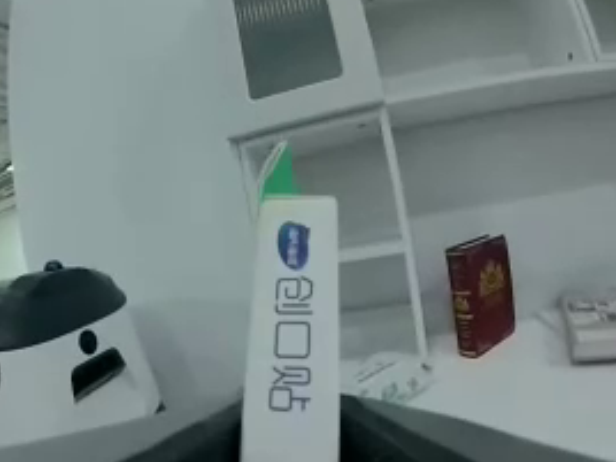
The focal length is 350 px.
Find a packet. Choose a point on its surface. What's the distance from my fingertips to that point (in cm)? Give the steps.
Where the fingertips would meet: pixel (276, 387), depth ≈ 10.7 cm
Packet: pixel (295, 371), depth ≈ 9.2 cm
Forward = object depth - fingertip depth = 9.2 - 10.7 = -1.5 cm
Right of the fingertips ≈ 0.6 cm
Down from the fingertips ≈ -1.2 cm
Distance = √(forward² + right² + down²) = √((-1.5)² + 0.6² + (-1.2)²) = 2.0 cm
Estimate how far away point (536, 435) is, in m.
0.37
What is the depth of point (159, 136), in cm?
101.8
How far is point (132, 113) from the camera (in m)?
1.04
